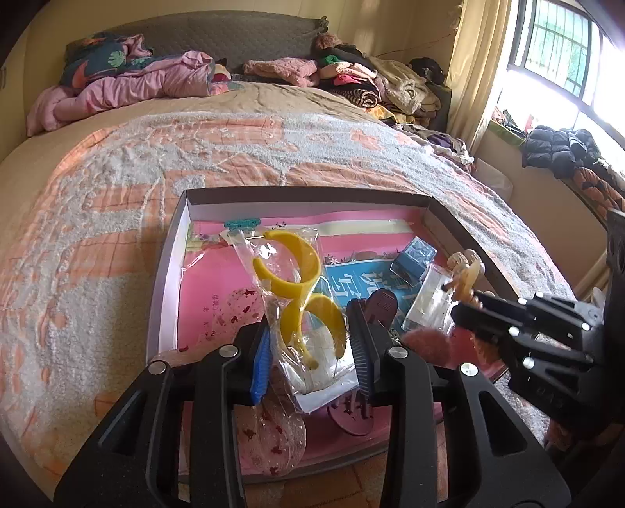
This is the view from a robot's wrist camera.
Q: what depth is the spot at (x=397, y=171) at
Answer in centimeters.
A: 43.3 centimeters
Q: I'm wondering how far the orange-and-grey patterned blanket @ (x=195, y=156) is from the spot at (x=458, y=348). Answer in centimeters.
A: 41.9 centimeters
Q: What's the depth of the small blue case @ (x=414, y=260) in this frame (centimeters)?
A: 20.6 centimeters
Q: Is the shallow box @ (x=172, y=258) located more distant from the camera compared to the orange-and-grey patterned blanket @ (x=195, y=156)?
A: no
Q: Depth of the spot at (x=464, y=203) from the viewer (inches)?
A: 16.0 inches
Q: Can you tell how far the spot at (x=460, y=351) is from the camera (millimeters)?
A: 141 millimeters
